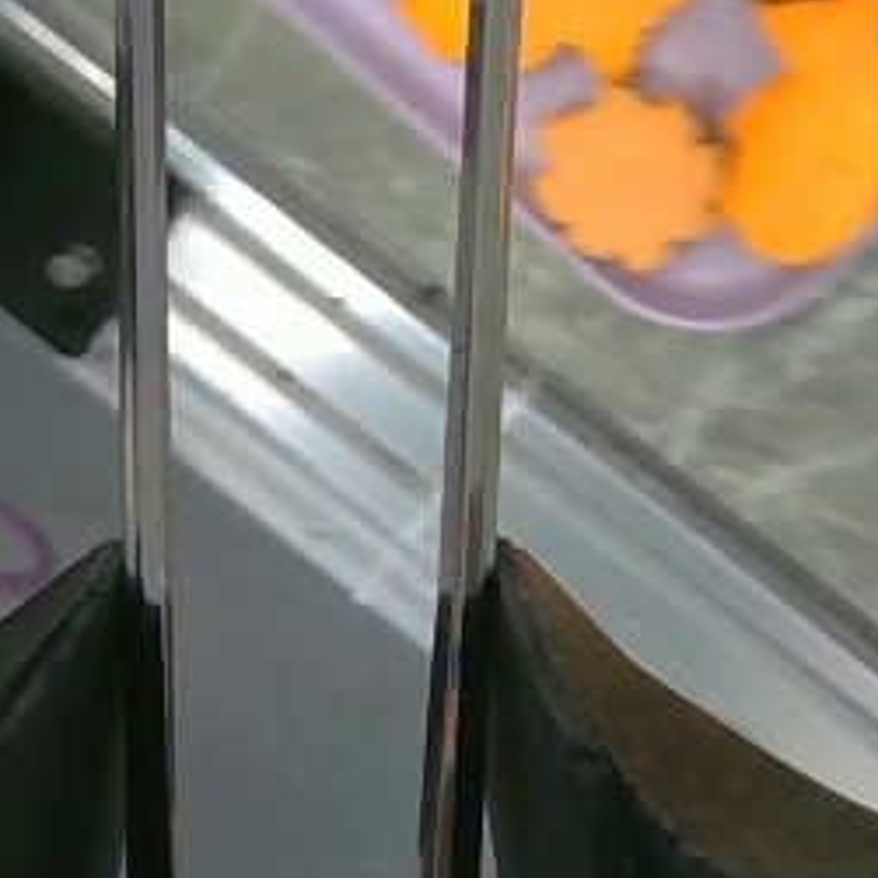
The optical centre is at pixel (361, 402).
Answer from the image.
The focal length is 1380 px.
Taking the camera as the origin, where is the orange cookie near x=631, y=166? Express it as x, y, z in metres along x right, y down, z forward.
(0.060, -0.052, 0.304)
